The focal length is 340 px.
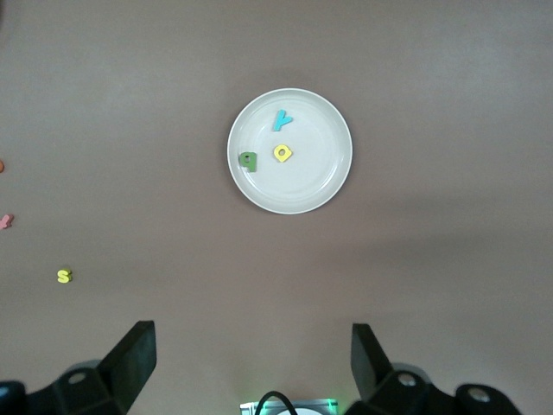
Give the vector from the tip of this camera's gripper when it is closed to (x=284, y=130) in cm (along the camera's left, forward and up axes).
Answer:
(-2.1, 37.7, 18.7)

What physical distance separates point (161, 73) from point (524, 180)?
62.8 cm

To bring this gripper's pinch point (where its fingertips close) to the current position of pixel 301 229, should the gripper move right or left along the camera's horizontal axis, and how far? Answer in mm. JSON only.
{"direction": "right", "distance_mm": 52}

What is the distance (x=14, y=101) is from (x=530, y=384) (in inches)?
41.86

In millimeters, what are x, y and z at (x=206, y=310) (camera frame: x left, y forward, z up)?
(134, 622, -190)

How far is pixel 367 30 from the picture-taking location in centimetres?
51.0

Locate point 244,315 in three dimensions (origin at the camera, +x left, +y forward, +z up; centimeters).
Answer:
(6.4, 62.4, -19.8)

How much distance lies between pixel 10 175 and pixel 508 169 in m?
0.84

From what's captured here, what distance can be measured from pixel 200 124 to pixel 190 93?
0.160 ft

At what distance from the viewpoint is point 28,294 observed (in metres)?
0.62

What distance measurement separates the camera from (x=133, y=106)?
1.762ft

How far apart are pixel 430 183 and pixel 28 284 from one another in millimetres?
742

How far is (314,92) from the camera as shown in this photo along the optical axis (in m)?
0.51

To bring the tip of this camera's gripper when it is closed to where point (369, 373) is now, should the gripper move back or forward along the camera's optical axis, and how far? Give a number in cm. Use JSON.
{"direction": "back", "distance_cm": 4.5}

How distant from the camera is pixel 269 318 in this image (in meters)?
0.62

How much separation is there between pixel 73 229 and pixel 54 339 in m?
0.23

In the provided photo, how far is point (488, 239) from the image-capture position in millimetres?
587

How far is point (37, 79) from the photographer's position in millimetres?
527

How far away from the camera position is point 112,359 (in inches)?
4.59

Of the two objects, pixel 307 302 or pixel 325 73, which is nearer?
pixel 325 73

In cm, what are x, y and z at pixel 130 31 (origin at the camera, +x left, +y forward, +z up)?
(22.9, 51.1, 27.3)

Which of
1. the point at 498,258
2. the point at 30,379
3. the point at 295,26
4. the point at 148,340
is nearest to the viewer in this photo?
the point at 148,340

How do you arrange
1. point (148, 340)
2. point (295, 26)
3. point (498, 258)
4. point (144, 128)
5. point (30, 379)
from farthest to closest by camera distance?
1. point (30, 379)
2. point (498, 258)
3. point (144, 128)
4. point (295, 26)
5. point (148, 340)

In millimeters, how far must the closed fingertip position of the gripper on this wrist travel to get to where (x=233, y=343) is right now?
520

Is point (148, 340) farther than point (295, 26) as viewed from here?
No

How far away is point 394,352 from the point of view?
0.64 m

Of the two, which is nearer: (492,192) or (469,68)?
(469,68)
